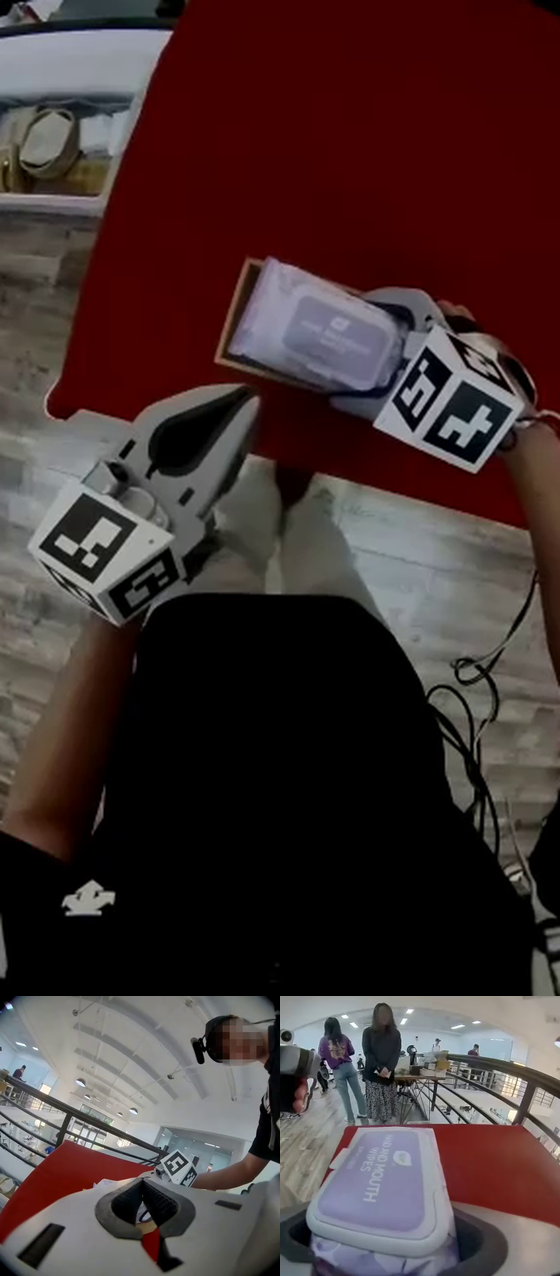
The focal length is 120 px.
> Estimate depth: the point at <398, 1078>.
Roughly 4.5 ft from the viewpoint.
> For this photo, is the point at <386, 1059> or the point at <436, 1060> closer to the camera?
The point at <386, 1059> is the nearer one.
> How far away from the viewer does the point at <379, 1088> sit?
Close to 4.4 ft.
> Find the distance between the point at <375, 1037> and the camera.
It's roughly 3.3 ft from the lens.
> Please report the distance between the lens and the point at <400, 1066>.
4.9 ft or so.
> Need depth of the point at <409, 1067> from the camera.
Somewhere near 5.0 ft.
